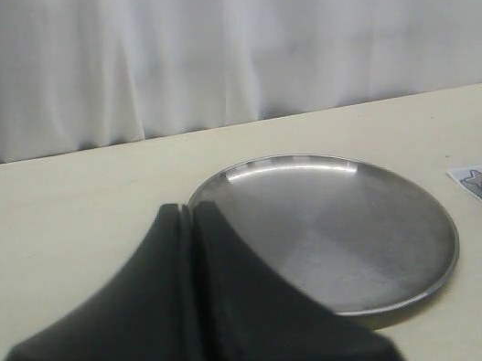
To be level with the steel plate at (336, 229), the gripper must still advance 27.8cm.
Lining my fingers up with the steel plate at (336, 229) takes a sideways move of 14.2cm right.
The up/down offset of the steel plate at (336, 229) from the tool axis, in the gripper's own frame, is 16.7cm down.
